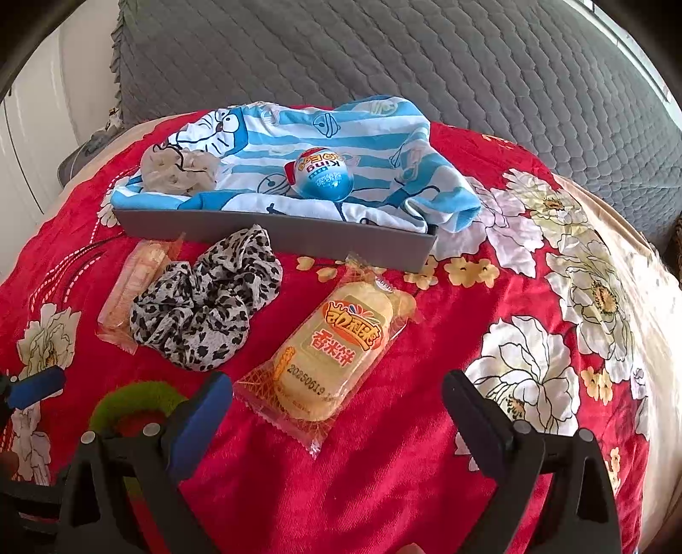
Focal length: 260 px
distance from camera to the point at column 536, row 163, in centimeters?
30.4cm.
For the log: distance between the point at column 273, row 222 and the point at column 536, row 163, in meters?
0.440m.
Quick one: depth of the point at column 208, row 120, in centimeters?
27.0cm.
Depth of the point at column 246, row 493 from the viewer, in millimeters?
100mm.
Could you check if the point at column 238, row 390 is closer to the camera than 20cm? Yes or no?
Yes.
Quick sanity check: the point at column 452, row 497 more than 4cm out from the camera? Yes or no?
Yes.
